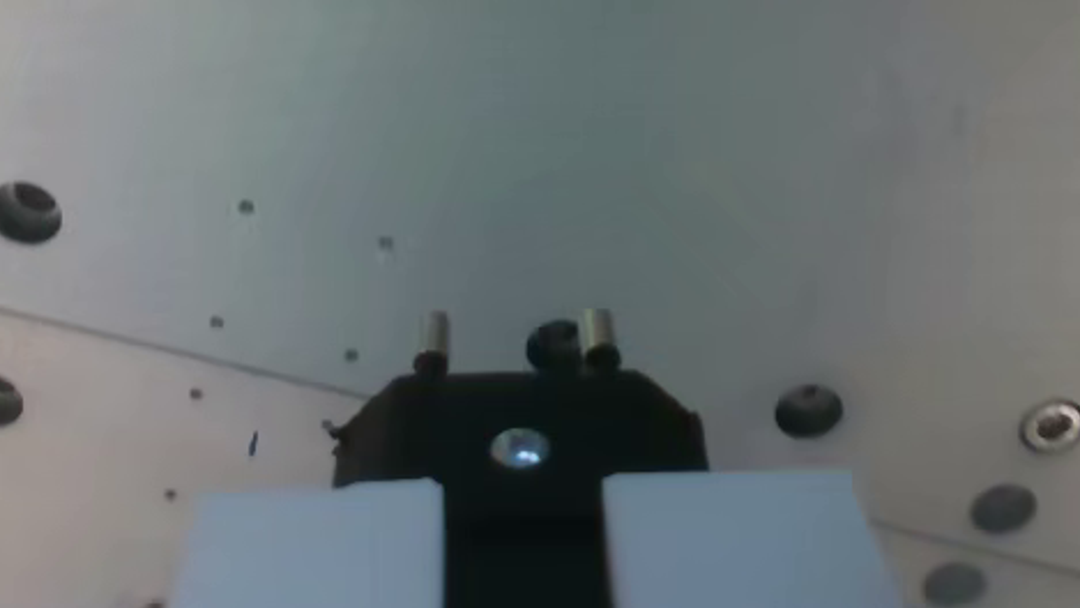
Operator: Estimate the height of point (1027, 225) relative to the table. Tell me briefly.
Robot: Its height is 0.0 cm.
